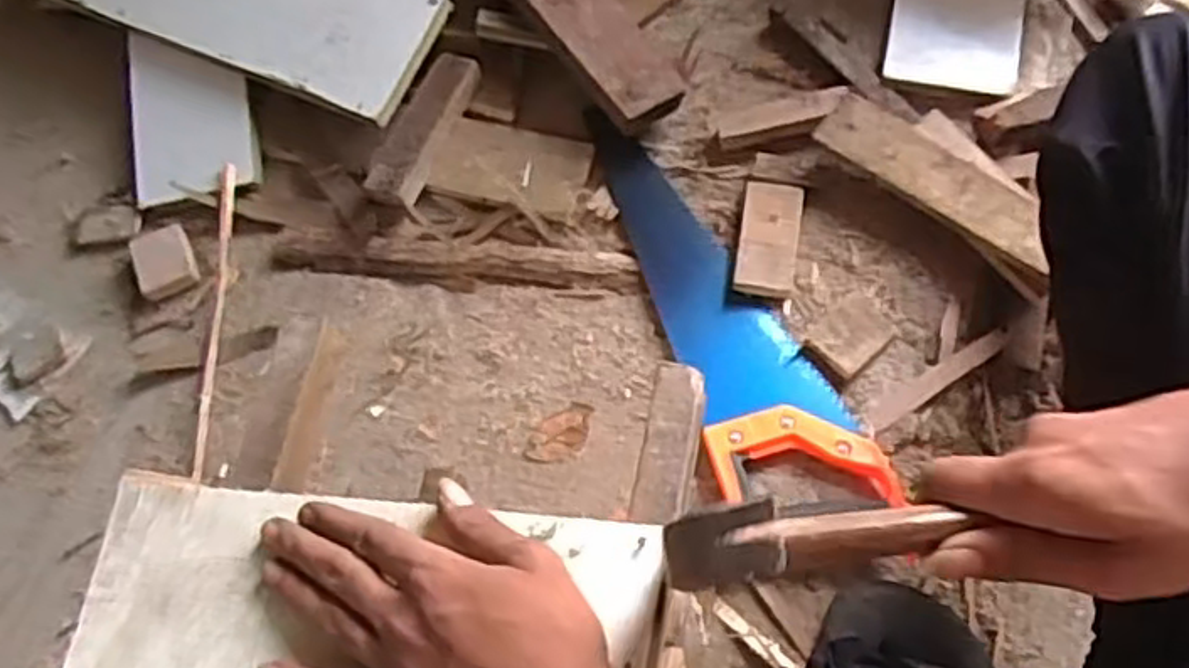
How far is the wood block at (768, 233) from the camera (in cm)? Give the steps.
Edge pixels: (774, 182), (760, 299)
Real size ≈ 9.0 cm
Size in the image = √((774 - 760)² + (299 - 182)²) = 118 px
Focal length ≈ 1030 px
Depth = focal length × real size / size in the image = 1030 × 9.0 / 118 = 78.6 cm
